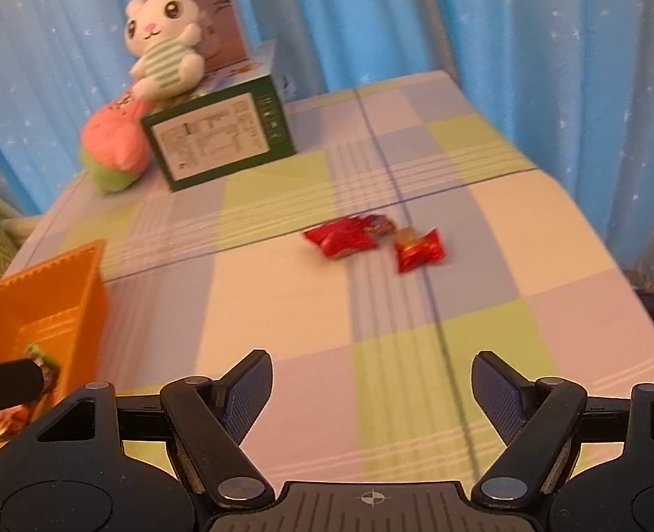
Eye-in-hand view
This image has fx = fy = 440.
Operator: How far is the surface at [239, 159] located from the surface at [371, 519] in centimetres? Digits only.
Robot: 62.6
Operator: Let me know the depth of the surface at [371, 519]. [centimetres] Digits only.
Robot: 5.2
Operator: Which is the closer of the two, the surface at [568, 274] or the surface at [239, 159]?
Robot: surface at [568, 274]
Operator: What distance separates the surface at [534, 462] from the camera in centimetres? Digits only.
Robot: 6.1
